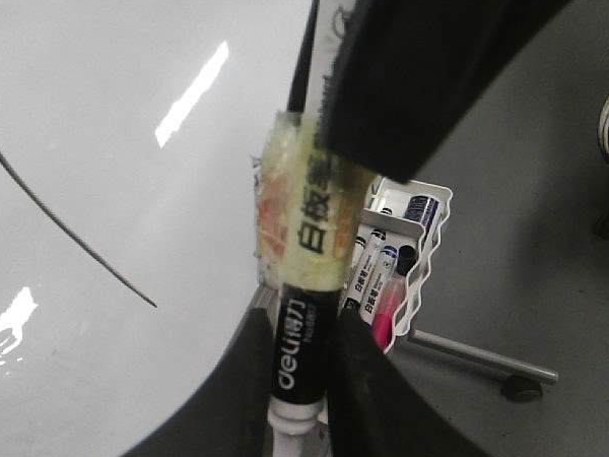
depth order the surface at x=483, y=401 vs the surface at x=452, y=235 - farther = surface at x=452, y=235
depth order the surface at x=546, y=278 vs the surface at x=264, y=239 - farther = surface at x=546, y=278
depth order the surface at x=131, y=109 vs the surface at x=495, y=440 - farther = surface at x=495, y=440
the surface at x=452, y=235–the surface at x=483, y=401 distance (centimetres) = 43.5
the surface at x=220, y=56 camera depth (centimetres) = 27.8
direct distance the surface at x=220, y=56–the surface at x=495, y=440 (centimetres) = 103.5
